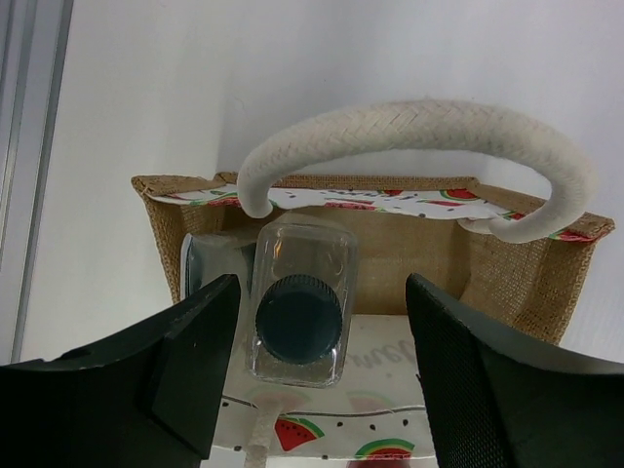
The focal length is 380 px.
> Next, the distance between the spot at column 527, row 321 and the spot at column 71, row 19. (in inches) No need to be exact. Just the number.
16
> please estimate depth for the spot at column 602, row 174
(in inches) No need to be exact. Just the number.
12
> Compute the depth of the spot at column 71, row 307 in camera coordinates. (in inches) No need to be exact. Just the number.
13
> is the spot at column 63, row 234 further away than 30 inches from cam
no
